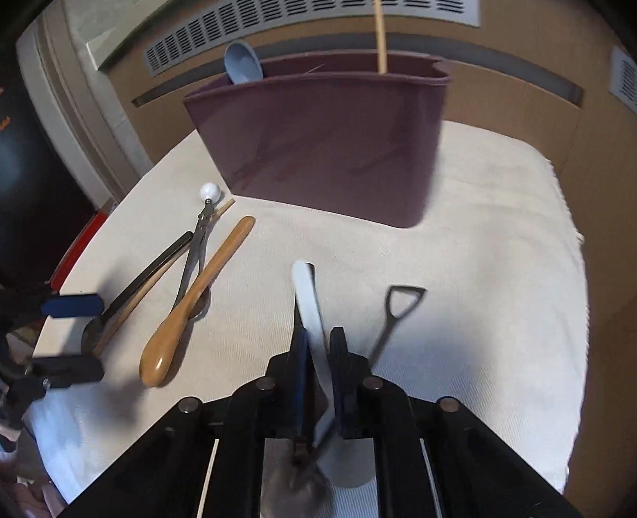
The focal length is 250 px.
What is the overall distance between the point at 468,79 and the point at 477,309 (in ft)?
0.885

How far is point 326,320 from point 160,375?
10.9cm

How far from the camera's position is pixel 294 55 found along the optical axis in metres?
0.158

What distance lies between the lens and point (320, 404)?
4.26 inches

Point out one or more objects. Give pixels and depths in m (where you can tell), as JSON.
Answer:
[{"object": "wooden spoon", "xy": [196, 294], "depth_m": 0.153}, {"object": "black wire-handled utensil", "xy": [396, 310]}, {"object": "maroon utensil holder", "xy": [331, 141], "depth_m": 0.132}, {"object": "black-handled spoon", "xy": [139, 277], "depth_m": 0.176}, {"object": "white-handled utensil", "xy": [309, 301], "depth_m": 0.141}, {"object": "cream cloth", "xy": [483, 245], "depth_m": 0.142}]

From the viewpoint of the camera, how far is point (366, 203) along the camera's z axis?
161mm

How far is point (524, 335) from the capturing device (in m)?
0.099

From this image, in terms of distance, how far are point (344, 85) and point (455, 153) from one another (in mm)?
171

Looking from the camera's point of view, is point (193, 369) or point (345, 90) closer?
point (345, 90)

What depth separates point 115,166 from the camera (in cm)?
49.0

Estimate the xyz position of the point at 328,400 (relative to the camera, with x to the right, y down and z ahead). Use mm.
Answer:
(5, 69, 110)

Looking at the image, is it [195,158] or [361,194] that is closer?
[361,194]

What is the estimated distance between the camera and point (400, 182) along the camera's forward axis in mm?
135

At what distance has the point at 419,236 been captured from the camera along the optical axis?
15.9 cm

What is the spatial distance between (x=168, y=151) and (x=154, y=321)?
1.905 ft

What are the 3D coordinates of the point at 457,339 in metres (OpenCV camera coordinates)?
(0.073, 0.042, 0.113)

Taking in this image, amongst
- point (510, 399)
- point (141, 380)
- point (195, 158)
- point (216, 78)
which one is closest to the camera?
point (510, 399)

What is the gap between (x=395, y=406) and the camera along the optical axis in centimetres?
6.4
